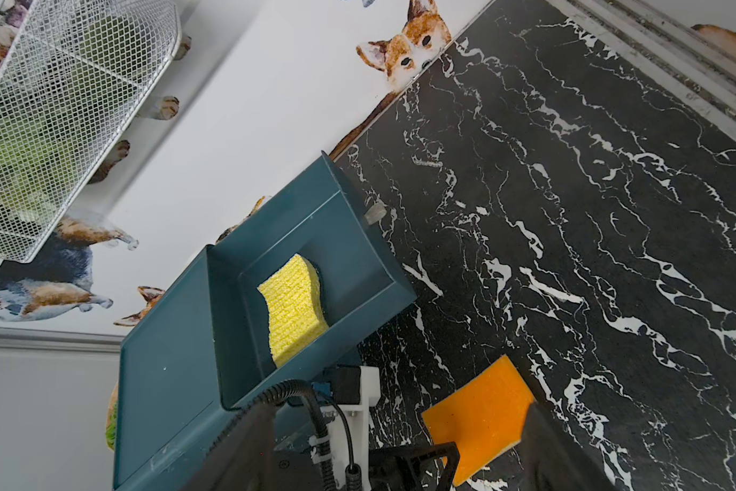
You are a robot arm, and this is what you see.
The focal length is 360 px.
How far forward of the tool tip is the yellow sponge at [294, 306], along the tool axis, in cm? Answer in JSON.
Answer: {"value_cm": 24.6}
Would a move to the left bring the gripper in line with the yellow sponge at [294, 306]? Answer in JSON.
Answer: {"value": true}
